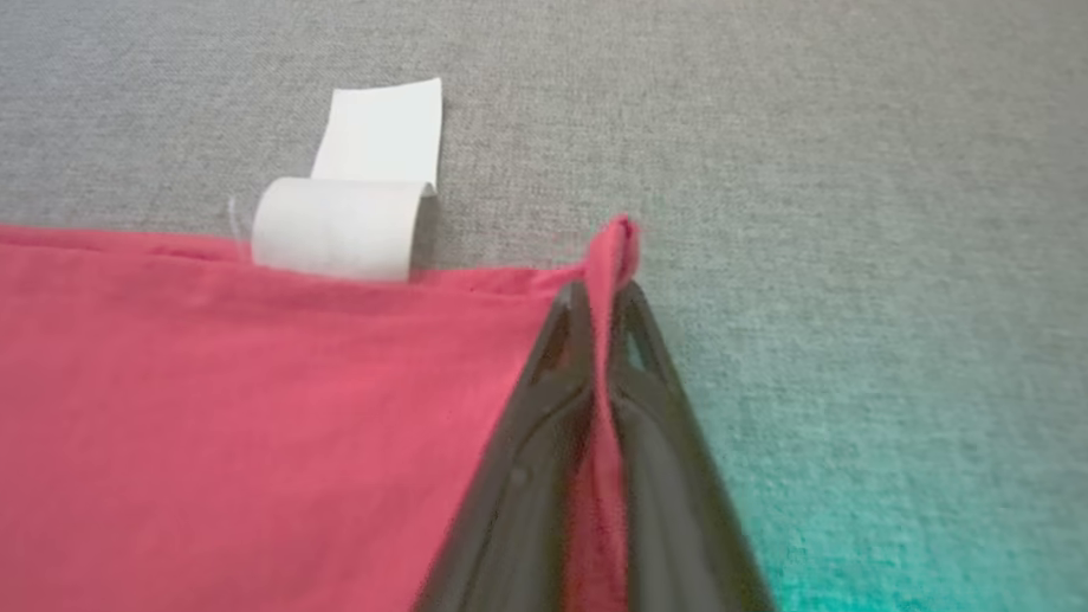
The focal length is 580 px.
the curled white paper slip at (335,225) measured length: 1.1 in.
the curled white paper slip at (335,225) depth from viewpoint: 4.1 in.
